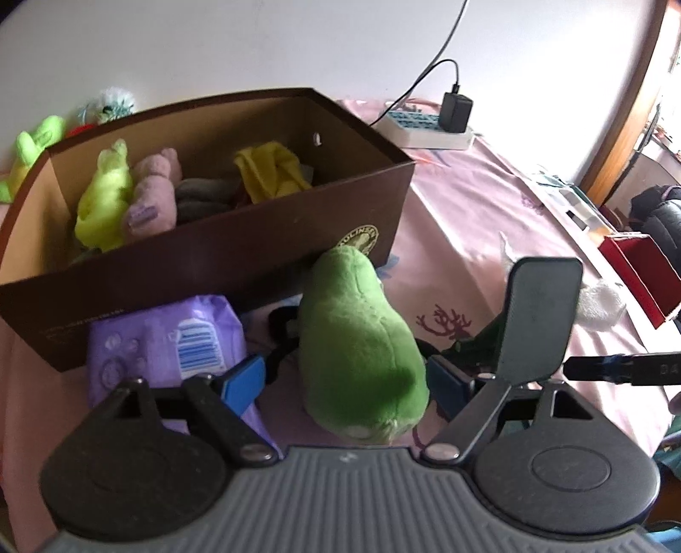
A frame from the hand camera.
Between the green plush toy at 362,348 and the lime plush at 107,199, the more distant from the lens is the lime plush.
Along the camera's viewing axis, the pink plush at 153,195 is 194 mm out.
Subtracting the depth of the brown cardboard box at 238,251 from that of the yellow cloth at 272,170 gives 120 mm.
Looking at the spot at 307,274 and the charger at 455,112, the one further back is the charger at 455,112.
The camera sees the purple wipes pack at 170,340 at a depth of 153 mm.
